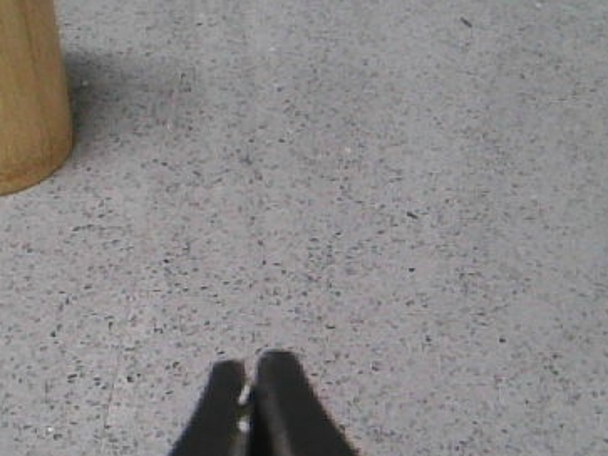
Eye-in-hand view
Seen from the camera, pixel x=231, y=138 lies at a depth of 16 inches.
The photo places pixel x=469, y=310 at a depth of 14 inches.
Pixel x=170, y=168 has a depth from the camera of 16 inches.
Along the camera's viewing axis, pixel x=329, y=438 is 4 inches out.
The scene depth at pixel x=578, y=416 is 13 inches.
